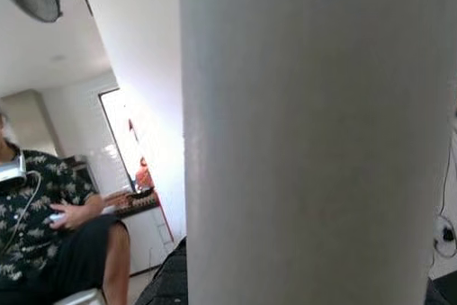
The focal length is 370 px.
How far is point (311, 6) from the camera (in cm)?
4.6
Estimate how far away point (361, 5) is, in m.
0.04
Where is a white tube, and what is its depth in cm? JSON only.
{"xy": [320, 91], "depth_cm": 4.9}
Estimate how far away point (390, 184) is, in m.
0.05
